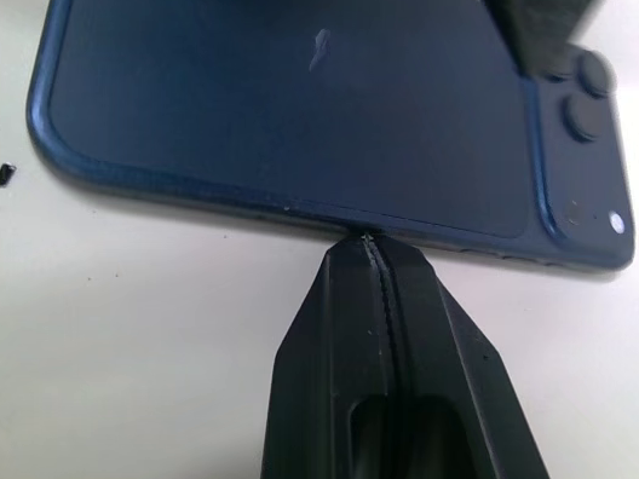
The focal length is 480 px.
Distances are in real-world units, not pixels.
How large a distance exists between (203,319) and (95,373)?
0.068ft

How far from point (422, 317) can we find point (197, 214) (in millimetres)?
51

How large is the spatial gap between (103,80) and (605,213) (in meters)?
0.14

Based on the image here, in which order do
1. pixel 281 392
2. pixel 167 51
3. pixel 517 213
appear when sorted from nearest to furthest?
1. pixel 281 392
2. pixel 167 51
3. pixel 517 213

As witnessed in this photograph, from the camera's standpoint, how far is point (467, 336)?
68mm

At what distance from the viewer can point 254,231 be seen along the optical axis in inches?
3.92

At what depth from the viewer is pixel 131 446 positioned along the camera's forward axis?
0.278ft

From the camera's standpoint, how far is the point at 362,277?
74 millimetres

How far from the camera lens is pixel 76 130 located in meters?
0.08

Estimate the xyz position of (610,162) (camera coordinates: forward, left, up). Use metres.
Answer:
(0.148, -0.092, 0.024)

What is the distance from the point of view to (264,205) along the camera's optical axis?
0.291 feet

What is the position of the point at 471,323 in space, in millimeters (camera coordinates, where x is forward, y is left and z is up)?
(71, -22, -12)

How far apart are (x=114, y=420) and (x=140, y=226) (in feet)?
0.12

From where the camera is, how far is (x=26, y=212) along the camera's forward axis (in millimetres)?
86

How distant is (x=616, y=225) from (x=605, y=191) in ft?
0.04

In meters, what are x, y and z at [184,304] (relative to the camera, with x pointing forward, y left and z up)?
(0.092, 0.026, -0.012)

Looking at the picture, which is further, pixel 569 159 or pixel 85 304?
pixel 569 159

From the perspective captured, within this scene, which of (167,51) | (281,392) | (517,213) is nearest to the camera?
(281,392)

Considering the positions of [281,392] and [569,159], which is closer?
[281,392]

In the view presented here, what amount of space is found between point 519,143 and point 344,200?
64 millimetres

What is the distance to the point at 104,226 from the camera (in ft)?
0.29

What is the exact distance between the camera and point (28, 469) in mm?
80

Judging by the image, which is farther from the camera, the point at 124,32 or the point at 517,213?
the point at 517,213
